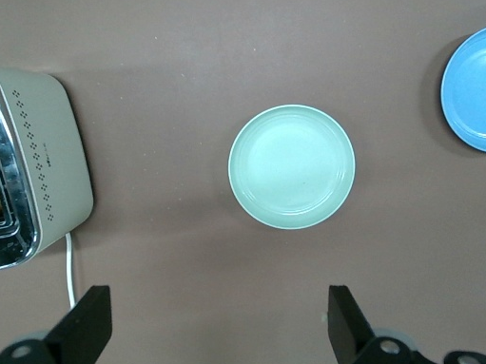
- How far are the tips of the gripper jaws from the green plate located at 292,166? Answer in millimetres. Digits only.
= 446
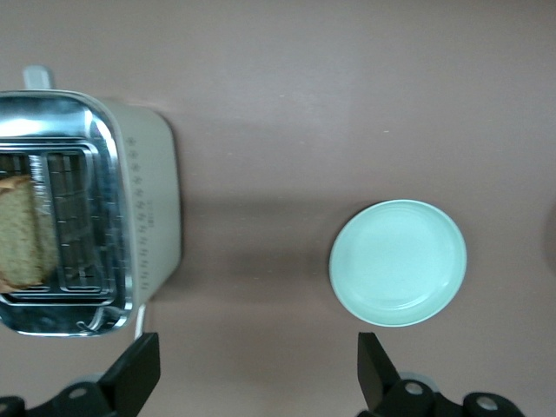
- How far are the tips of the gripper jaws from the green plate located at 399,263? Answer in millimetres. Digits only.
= 400
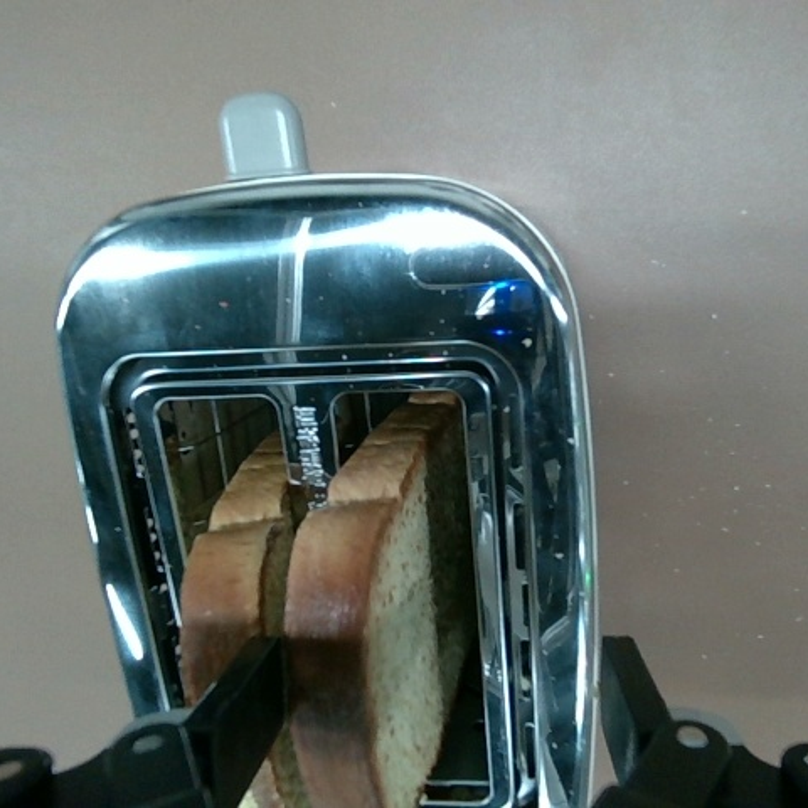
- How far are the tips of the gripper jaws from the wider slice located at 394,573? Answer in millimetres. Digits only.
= 24
